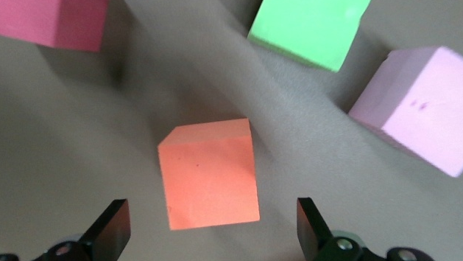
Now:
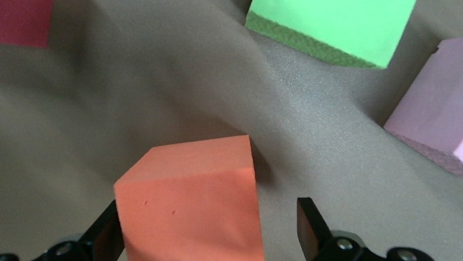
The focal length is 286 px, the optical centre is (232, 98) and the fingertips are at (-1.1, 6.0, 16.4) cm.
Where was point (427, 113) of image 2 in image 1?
[374, 103]
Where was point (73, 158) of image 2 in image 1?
[115, 133]
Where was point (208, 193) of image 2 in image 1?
[222, 151]
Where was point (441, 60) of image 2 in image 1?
[388, 65]
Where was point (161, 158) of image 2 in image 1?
[187, 132]
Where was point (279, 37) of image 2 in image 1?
[271, 48]
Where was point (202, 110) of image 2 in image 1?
[213, 99]
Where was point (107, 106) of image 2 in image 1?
[143, 95]
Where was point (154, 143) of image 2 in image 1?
[178, 122]
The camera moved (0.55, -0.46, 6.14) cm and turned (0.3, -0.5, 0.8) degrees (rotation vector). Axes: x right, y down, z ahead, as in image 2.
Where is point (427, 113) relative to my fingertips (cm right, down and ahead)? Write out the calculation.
Same point in image 1: (374, 103)
Lens distortion: small
Corrected for the turn = (374, 103) rotated by (-0.3, 0.5, -0.8) degrees = (377, 103)
Disparity in x = 377 - 427 = -50 px
Pixels from centre = 377 - 232 = 145 px
Depth = (focal length * move right - pixels from centre * move ahead) / disparity = (286 * 0.55 - 145 * 6.14) / (-50) = (157.3 - 890.3) / (-50) = -733 / (-50) = 14.7 cm
Right of the camera = (x - centre x) * depth / focal length = (427 - 232) * 14.7 / 286 = 10.0 cm
Down from the camera = (y - centre y) * depth / focal length = (113 - 98) * 14.7 / 286 = 0.8 cm
From the fingertips = (right, down, depth) - fingertips = (10.0, 0.8, 14.7) - (-1.1, 6.0, 16.4) = (11.1, -5.2, -1.7) cm
If I closed now, would that point be between the fingertips? no
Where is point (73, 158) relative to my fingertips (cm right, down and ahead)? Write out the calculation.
Same point in image 1: (115, 133)
Lens distortion: small
Corrected for the turn = (115, 133) rotated by (-0.3, 0.5, -0.8) degrees = (118, 136)
Disparity in x = 118 - 73 = 45 px
Pixels from centre = 118 - 232 = -114 px
Depth = (focal length * move right - pixels from centre * move ahead) / disparity = (286 * 0.55 - (-114) * 6.14) / 45 = (157.3 - (-699.96)) / 45 = 857.26 / 45 = 19.1 cm
Right of the camera = (x - centre x) * depth / focal length = (73 - 232) * 19.1 / 286 = -10.6 cm
Down from the camera = (y - centre y) * depth / focal length = (158 - 98) * 19.1 / 286 = 4.0 cm
From the fingertips = (right, down, depth) - fingertips = (-10.6, 4.0, 19.1) - (-1.1, 6.0, 16.4) = (-9.5, -2.0, 2.7) cm
If I closed now, would that point be between the fingertips? no
